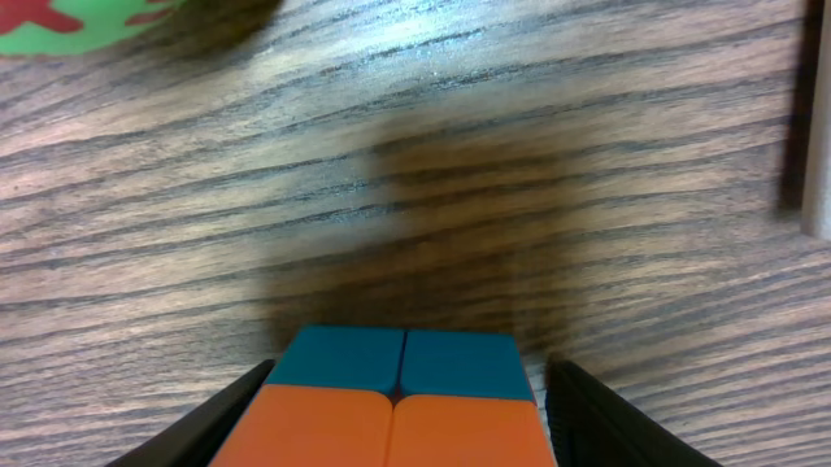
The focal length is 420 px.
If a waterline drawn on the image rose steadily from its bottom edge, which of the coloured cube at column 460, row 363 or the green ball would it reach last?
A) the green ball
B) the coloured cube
A)
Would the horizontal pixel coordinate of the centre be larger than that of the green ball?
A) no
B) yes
B)
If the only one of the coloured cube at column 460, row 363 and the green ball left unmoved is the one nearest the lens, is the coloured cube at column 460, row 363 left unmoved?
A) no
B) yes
A)
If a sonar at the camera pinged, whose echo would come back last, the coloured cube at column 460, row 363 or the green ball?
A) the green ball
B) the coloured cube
B)
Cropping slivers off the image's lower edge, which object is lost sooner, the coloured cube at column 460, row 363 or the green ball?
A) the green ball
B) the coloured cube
B)
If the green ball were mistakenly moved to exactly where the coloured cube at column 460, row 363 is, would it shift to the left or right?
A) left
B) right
B)
